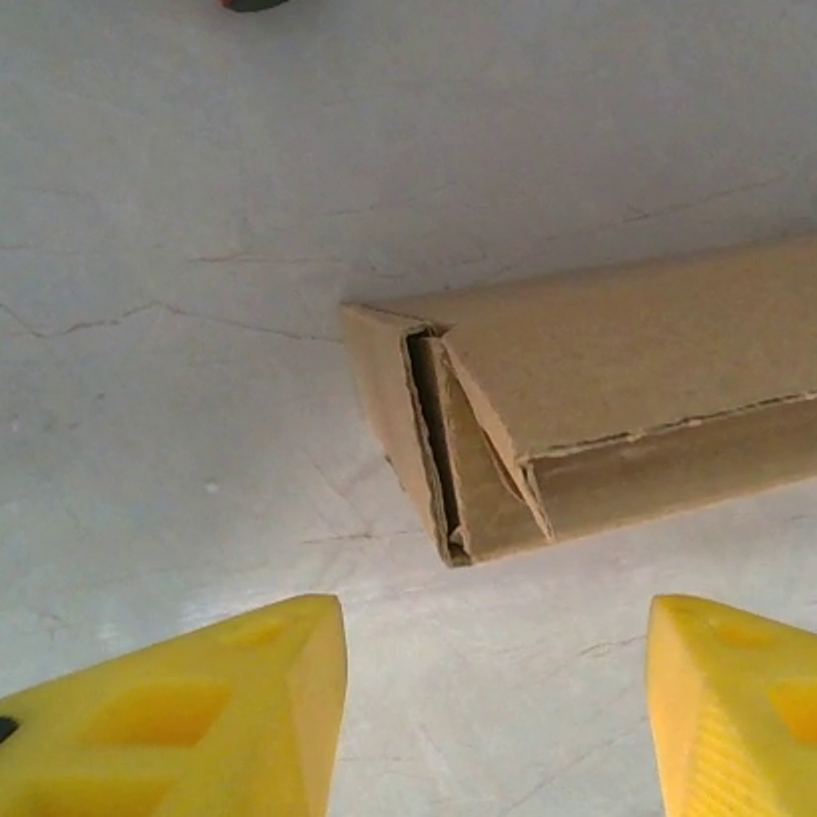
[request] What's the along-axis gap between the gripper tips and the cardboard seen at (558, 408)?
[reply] Around 1.9 centimetres forward.
